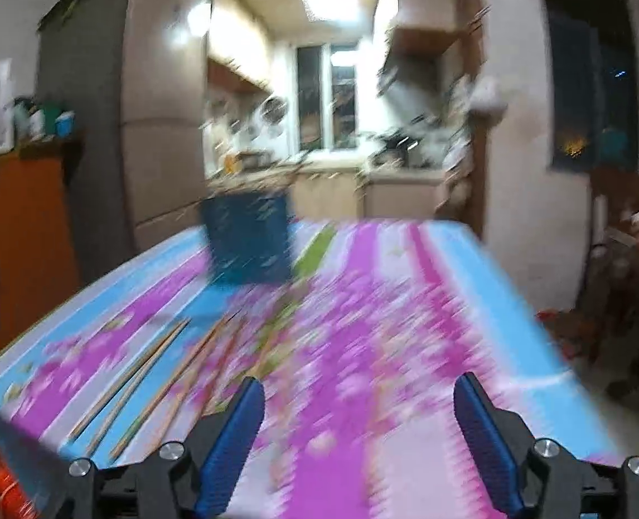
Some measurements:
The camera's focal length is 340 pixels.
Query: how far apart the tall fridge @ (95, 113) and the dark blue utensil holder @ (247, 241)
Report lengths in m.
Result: Estimated: 0.966 meters.
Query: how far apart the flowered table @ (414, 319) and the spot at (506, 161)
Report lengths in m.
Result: Estimated: 1.423 meters.
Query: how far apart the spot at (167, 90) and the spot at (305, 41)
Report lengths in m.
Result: Estimated: 2.844 meters.
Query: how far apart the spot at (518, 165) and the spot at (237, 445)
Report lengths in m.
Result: Estimated: 1.761 meters.
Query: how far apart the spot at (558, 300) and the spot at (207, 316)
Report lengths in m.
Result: Estimated: 1.955 meters.
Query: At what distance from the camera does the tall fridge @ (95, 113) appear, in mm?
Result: Depth: 938 millimeters.
